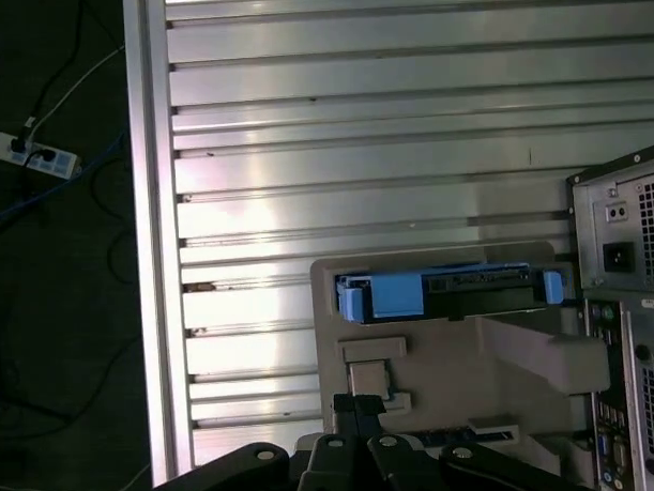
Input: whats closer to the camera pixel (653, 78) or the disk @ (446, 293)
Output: disk @ (446, 293)
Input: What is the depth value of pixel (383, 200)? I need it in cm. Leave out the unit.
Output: 38.3
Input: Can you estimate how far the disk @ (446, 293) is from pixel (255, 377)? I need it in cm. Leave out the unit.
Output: 21.7
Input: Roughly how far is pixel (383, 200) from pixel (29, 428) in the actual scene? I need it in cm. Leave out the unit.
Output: 129.8
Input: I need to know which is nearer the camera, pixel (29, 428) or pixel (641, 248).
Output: pixel (641, 248)
